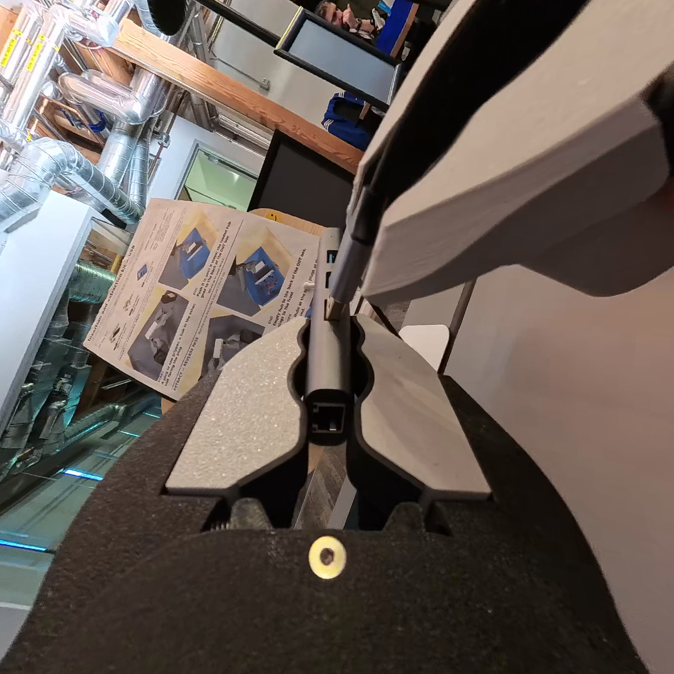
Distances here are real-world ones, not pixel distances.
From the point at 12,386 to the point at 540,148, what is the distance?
10.561 feet

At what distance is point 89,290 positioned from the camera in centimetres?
340.5

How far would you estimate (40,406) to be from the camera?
118.87 inches

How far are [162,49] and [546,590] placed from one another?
355.5cm

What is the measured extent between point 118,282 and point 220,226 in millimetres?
227

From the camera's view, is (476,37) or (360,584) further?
(476,37)

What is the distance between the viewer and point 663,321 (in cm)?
22.6

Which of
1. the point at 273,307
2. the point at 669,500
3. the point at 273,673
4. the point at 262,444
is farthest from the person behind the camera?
the point at 273,307

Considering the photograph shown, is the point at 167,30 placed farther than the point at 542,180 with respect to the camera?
Yes

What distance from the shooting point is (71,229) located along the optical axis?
226.7 cm

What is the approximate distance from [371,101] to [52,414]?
14.478 ft

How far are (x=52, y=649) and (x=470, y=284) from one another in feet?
1.615

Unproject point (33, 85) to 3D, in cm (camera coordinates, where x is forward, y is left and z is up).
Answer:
(201.6, 199.7, 164.8)

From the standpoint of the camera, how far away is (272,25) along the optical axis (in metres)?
4.481

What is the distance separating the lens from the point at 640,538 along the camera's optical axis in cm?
19.3

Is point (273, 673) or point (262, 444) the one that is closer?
point (273, 673)

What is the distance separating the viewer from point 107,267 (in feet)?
12.655

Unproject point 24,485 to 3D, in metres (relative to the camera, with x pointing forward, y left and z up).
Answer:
(3.733, 3.869, -1.841)

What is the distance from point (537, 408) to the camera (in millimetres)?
288

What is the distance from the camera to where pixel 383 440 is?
73mm

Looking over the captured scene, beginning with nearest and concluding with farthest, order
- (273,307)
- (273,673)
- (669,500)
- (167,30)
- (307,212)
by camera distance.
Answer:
1. (273,673)
2. (669,500)
3. (273,307)
4. (307,212)
5. (167,30)

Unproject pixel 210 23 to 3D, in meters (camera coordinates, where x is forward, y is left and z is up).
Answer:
(3.999, 1.631, 4.031)

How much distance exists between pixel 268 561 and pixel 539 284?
382mm
